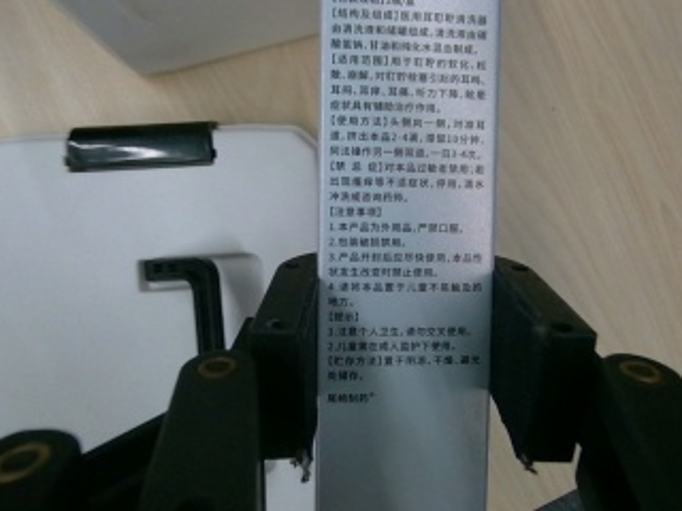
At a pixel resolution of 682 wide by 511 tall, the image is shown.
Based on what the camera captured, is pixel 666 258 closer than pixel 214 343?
No

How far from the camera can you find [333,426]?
9.0 cm

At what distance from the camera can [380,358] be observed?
9.1cm

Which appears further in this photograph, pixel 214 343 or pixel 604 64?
pixel 604 64

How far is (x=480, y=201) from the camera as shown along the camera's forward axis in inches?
3.58

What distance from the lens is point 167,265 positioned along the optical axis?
0.217 m

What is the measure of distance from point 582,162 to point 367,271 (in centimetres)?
23.2

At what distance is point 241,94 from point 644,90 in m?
0.238

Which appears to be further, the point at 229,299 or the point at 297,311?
the point at 229,299

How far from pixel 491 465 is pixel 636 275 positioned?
14.2cm

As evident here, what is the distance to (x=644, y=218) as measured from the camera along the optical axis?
10.66 inches

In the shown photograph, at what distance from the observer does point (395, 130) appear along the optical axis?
9.0 centimetres

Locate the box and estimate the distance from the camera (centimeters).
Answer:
(403, 213), 9.1 centimeters

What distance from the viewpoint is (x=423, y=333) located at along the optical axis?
91 mm

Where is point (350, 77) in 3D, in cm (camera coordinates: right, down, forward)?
(0.2, -3.5, 9.0)

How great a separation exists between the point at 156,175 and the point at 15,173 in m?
0.065

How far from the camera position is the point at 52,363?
0.735 ft

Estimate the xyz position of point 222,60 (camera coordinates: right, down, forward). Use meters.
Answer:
(-0.064, -0.107, 0.255)
